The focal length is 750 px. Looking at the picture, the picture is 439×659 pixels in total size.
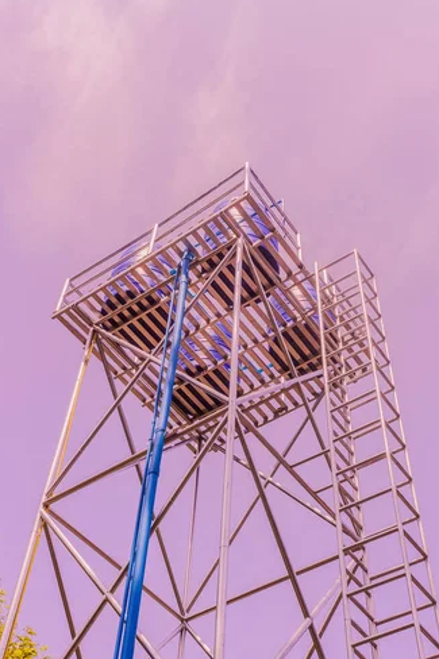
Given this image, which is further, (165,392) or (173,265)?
(173,265)

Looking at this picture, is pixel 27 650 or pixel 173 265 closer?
pixel 173 265

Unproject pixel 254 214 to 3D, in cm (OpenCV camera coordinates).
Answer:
(62, -205, 1338)

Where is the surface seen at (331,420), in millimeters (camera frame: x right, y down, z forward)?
(1867, 1517, 12451)

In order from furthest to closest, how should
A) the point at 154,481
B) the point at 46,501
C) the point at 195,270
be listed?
1. the point at 195,270
2. the point at 46,501
3. the point at 154,481

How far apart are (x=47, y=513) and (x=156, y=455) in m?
3.21

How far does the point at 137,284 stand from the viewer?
46.3ft

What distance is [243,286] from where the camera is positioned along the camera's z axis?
1410 centimetres

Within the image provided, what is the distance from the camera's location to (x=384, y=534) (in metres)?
10.4

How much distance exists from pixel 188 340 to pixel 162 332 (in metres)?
0.51

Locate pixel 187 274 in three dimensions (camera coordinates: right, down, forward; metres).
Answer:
(-0.55, -0.93, 12.78)

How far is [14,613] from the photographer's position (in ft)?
33.2

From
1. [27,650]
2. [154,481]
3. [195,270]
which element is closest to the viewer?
[154,481]

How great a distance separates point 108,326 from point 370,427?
17.7 feet

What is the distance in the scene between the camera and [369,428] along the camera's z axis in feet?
40.6

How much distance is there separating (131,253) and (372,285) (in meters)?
5.05

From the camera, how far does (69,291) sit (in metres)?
14.8

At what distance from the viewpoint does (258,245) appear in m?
13.3

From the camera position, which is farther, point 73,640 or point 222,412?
point 222,412

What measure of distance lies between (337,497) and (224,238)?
4997 mm

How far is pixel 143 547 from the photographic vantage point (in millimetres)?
8300

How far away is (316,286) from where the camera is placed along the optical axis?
14408 mm

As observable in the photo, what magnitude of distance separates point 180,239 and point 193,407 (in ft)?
12.2
